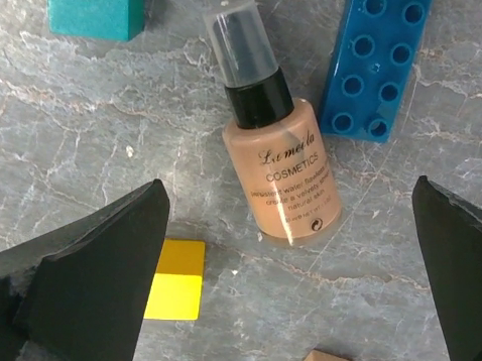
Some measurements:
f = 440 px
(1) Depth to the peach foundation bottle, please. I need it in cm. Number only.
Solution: 15.5
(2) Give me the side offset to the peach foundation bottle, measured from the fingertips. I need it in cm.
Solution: 0.7 to the left
